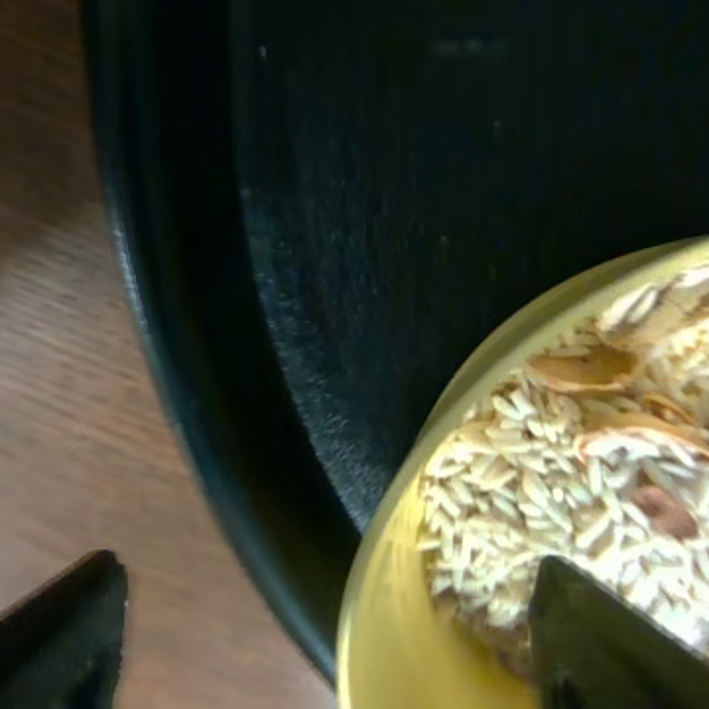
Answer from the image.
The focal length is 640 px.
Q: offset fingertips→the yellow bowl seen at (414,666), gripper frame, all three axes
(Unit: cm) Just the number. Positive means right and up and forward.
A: 1.5, -1.7, 0.0
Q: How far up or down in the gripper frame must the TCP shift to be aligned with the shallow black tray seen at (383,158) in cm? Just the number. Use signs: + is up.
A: 5.6
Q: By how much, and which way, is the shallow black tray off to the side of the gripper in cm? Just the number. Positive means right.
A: 1.0
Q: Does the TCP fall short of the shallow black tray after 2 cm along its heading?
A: Yes.
